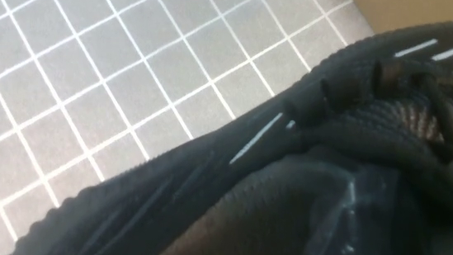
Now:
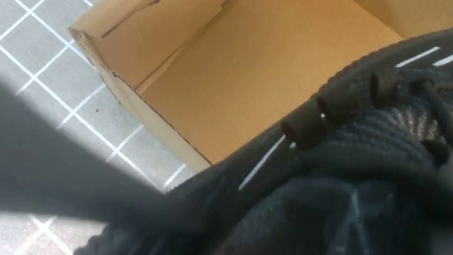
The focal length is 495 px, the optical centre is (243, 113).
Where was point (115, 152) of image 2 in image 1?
[323, 16]
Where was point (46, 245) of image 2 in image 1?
[251, 74]
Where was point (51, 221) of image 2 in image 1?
[259, 56]
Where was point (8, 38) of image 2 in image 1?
out of view
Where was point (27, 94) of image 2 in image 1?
out of view
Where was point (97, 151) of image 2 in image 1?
[309, 10]
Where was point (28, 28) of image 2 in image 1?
out of view
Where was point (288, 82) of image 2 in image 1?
out of view
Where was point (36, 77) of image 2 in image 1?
out of view
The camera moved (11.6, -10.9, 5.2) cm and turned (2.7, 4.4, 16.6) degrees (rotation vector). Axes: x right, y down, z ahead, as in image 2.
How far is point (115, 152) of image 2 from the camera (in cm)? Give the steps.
In image 1: (323, 16)
Lens distortion: small
Corrected for the turn = (323, 16) rotated by (-2.7, -4.4, -16.6) degrees = (257, 27)
Disparity in x = 257 - 115 = 142 px
Pixels from centre = 257 - 243 = 14 px
Depth = (focal length * move right - pixels from centre * move ahead) / disparity = (495 * 11.6 - 14 * 5.2) / 142 = (5742 - 72.8) / 142 = 5669.2 / 142 = 39.9 cm
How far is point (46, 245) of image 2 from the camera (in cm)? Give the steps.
In image 1: (251, 74)
Lens distortion: small
Corrected for the turn = (251, 74) rotated by (-2.7, -4.4, -16.6) degrees = (205, 102)
Disparity in x = 205 - 46 = 159 px
Pixels from centre = 205 - 243 = -38 px
Depth = (focal length * move right - pixels from centre * move ahead) / disparity = (495 * 11.6 - (-38) * 5.2) / 159 = (5742 - (-197.6)) / 159 = 5939.6 / 159 = 37.4 cm
